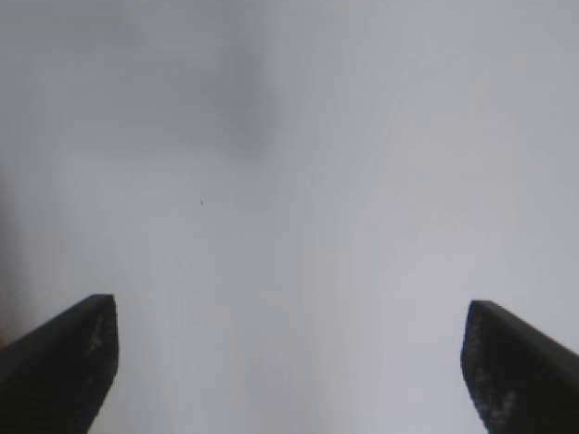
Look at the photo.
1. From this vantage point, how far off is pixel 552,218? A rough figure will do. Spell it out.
Thirty-one centimetres
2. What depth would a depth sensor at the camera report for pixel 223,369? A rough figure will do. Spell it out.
Thirty-two centimetres
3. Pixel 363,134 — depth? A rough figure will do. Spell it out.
Thirty centimetres
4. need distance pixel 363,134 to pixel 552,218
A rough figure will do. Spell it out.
Thirteen centimetres
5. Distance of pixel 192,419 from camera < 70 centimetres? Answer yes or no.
Yes
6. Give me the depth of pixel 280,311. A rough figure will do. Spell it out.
Thirty-one centimetres
